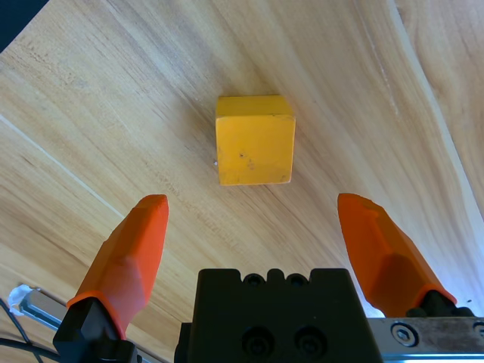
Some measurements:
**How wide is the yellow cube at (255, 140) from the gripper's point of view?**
4.1 centimetres

